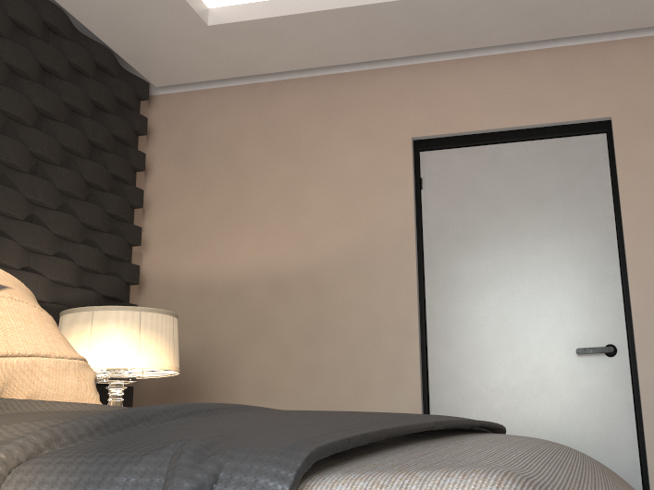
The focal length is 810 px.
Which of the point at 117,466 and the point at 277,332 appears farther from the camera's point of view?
the point at 277,332

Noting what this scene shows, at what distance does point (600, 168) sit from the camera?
3852 millimetres

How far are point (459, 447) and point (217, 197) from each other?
370 cm

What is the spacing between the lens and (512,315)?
3822 millimetres

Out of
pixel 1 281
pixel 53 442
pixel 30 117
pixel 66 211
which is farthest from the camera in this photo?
pixel 66 211

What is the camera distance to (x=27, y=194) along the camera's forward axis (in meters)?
3.43

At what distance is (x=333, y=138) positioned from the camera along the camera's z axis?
167 inches

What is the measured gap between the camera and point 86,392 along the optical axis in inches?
69.1

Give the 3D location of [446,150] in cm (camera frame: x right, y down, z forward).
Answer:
(61, -48, 411)

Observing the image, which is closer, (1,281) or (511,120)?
(1,281)

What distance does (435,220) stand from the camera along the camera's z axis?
4044mm

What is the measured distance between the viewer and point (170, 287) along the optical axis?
433 centimetres

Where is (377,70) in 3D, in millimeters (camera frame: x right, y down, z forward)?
(270, -919, 4265)

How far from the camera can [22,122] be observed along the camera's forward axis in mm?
3447

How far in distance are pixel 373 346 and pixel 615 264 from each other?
122 centimetres

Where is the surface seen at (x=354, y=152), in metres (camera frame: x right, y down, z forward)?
(0.15, -0.48, 4.20)

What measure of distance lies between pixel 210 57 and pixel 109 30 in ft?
1.64

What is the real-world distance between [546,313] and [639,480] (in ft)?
2.76

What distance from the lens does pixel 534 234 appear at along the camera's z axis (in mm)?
3879

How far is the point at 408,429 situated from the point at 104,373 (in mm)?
2679

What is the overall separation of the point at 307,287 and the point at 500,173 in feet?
3.69

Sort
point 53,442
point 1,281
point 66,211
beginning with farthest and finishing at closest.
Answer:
point 66,211 → point 1,281 → point 53,442

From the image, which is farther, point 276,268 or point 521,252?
point 276,268
